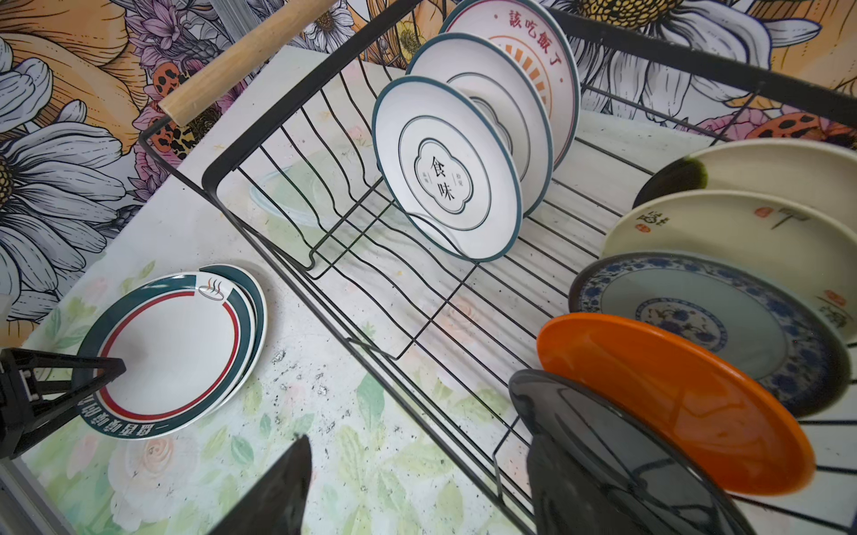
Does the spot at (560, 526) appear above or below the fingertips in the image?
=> Below.
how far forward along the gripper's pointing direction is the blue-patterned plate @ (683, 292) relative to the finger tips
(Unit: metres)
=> 0.115 metres.
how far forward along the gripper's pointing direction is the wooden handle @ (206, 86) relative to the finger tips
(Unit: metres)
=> 0.208 metres.
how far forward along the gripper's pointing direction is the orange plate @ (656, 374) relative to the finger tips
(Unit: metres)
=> 0.073 metres.
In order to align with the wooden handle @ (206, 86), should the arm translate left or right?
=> Left.
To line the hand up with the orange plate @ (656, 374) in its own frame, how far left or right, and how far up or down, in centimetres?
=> Right by 14.2 centimetres and down by 3.8 centimetres.
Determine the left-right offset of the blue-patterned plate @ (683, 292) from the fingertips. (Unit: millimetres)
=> Right by 181 millimetres.
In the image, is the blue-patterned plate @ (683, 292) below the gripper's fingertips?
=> No.
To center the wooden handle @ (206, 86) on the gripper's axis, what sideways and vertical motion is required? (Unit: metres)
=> Left by 0.159 metres and up by 0.111 metres.
